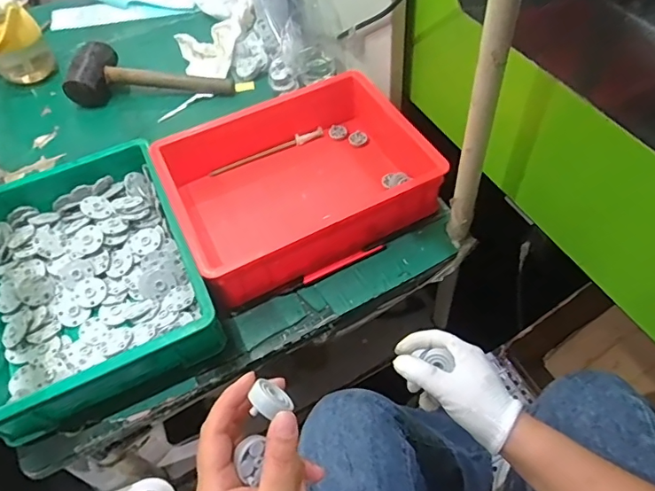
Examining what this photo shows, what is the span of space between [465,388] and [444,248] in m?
0.27

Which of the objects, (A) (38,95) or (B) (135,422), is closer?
(B) (135,422)

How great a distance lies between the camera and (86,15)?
3.776 feet

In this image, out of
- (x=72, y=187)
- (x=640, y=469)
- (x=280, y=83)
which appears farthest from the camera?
(x=280, y=83)

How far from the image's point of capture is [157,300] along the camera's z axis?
64.3 cm

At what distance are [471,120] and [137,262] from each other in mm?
461

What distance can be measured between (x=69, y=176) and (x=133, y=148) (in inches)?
3.79

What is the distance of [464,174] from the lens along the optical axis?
0.60m

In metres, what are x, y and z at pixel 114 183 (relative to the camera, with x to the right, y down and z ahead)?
(-0.310, -0.090, 0.738)

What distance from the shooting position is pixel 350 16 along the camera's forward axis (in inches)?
32.84

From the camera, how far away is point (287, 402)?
32.5 cm

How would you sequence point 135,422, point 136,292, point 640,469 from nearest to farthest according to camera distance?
point 640,469, point 135,422, point 136,292

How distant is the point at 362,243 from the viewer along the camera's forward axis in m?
0.68

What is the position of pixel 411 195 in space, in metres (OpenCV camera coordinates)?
(0.118, -0.070, 0.685)

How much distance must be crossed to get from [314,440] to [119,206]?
423 millimetres

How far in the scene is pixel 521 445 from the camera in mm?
428

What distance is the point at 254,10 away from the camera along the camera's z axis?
1058mm

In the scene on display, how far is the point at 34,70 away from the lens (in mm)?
1030

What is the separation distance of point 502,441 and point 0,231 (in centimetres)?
69.5

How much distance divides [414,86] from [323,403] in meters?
0.53

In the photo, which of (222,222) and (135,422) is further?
(222,222)

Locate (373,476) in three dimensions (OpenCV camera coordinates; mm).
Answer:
(48, 236, 502)

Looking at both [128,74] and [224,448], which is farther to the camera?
[128,74]
